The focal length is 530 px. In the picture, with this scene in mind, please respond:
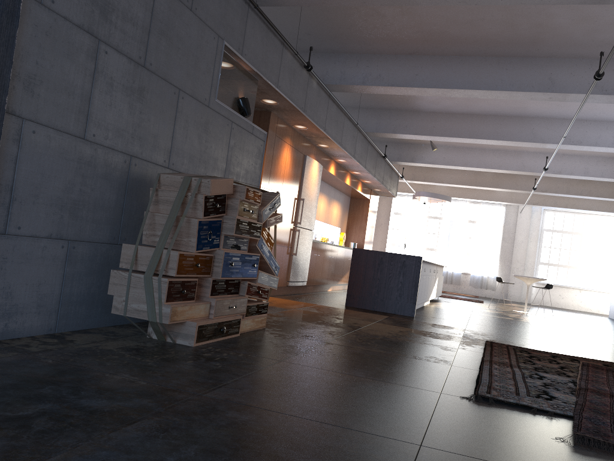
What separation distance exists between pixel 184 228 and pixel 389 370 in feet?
5.99

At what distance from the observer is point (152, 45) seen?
4.19m

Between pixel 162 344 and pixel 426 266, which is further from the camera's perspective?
pixel 426 266

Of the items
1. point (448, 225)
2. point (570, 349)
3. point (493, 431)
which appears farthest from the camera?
point (448, 225)

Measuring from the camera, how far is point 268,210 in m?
4.82

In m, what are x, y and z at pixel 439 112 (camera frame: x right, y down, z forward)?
(2.23, -2.63, 10.79)

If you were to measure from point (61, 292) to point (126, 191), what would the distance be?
921 mm

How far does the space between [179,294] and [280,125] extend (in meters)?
4.77

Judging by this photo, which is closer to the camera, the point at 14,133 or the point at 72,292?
the point at 14,133

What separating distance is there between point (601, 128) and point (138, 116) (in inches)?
348

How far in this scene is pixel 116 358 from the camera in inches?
123

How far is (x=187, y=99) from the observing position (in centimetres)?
474

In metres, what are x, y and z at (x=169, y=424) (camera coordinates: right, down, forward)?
(-0.65, 0.74, 2.16)

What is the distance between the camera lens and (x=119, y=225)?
13.4 feet

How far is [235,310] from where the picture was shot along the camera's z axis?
445 cm

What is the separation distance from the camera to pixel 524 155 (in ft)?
42.8

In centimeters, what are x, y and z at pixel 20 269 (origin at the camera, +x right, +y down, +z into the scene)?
(-190, 17, 327)

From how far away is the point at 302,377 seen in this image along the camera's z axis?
3.30 metres

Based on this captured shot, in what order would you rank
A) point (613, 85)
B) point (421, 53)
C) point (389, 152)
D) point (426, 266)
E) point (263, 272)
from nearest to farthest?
point (263, 272), point (613, 85), point (421, 53), point (426, 266), point (389, 152)

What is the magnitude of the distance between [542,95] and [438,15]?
206 centimetres

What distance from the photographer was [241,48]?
5.56 m

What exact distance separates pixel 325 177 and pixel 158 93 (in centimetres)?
718

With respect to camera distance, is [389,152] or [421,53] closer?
[421,53]
